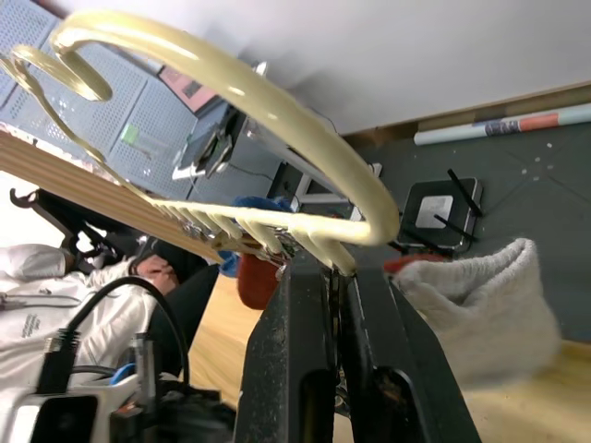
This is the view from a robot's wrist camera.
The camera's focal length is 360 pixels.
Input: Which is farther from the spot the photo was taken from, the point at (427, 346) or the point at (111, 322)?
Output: the point at (111, 322)
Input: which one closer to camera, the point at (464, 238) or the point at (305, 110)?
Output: the point at (305, 110)
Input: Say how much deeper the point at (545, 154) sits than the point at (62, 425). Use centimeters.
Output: approx. 82.1 cm
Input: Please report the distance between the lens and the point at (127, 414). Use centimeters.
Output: approx. 19.7 cm
